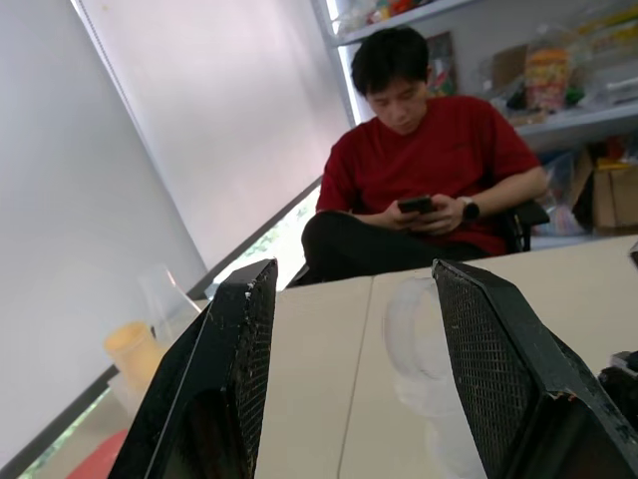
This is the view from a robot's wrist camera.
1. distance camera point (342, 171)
around 1.150 metres
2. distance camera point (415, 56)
around 0.956 metres
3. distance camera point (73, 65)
around 0.800 metres
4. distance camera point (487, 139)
around 1.028 metres
